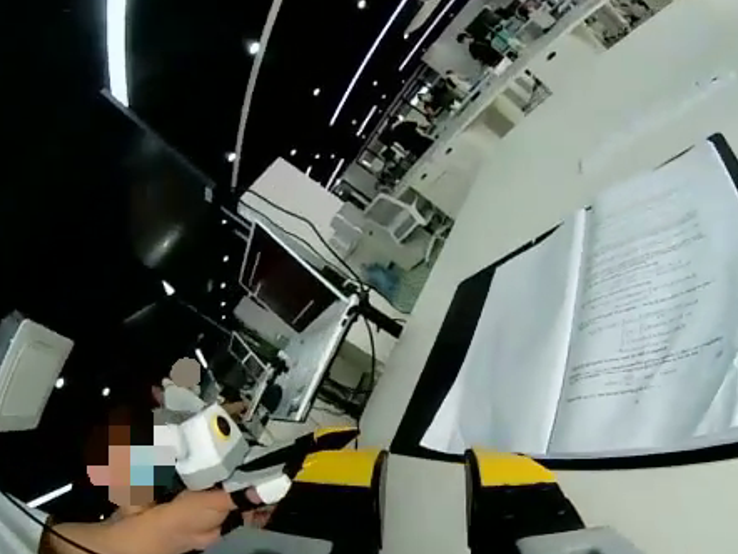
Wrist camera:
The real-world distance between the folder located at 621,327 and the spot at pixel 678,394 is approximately 8.5 cm.
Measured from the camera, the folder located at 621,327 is 22.1 cm away.
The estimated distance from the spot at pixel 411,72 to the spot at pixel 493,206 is 566.6 cm.
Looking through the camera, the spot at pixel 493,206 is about 73.6 cm away.
